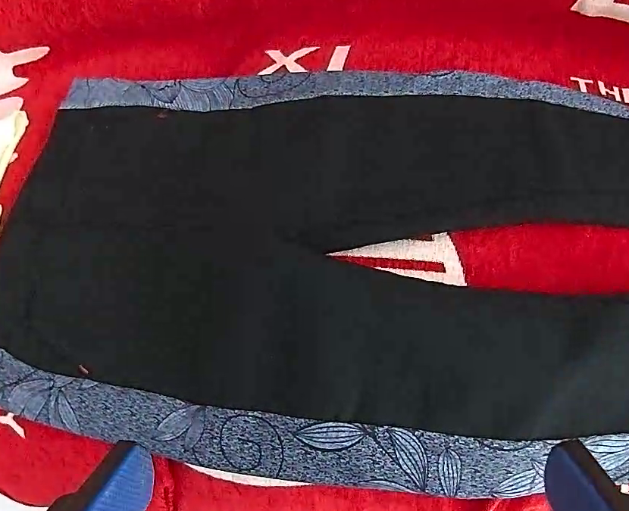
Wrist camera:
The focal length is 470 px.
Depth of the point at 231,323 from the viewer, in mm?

343 mm

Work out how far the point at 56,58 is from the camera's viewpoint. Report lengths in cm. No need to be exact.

52 cm

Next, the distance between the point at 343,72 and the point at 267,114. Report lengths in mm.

92 mm

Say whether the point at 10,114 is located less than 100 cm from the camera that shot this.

Yep

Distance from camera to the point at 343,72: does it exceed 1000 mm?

Nope

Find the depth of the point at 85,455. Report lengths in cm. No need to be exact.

35 cm

